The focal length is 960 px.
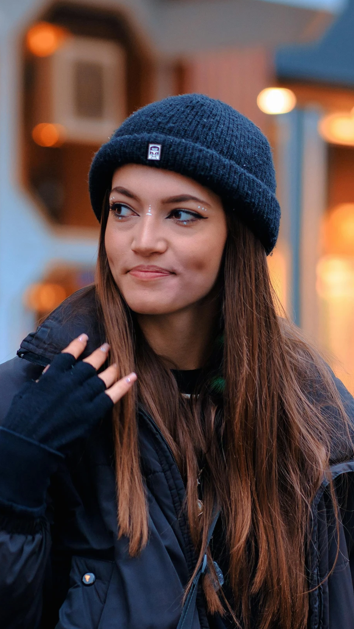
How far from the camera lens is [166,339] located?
1.93 m

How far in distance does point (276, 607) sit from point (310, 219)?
512 centimetres

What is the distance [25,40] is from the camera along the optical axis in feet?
19.7

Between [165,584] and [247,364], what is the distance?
47 cm

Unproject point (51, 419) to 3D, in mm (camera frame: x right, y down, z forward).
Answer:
(-207, 173, 1575)

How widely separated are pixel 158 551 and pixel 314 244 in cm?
514

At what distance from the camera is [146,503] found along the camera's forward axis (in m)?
1.67

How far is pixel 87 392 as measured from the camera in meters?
1.63

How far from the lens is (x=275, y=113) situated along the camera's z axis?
6.46m

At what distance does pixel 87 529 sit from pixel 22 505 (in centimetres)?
16

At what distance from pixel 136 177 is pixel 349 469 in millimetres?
686

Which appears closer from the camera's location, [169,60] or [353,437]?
[353,437]

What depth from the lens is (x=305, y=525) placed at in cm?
181

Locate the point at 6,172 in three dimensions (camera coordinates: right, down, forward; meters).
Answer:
(-1.05, -0.87, 5.89)

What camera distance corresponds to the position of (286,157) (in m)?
6.59

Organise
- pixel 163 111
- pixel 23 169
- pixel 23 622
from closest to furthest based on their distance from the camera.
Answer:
1. pixel 23 622
2. pixel 163 111
3. pixel 23 169

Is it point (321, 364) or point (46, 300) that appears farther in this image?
point (46, 300)

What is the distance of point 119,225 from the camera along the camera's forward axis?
72.7 inches

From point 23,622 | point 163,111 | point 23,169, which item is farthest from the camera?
point 23,169

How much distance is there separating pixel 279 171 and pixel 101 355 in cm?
506

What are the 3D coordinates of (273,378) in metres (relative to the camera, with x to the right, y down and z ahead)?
(0.19, 0.13, 1.92)

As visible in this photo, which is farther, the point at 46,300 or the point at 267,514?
the point at 46,300

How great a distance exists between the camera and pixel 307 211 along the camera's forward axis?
6.65m
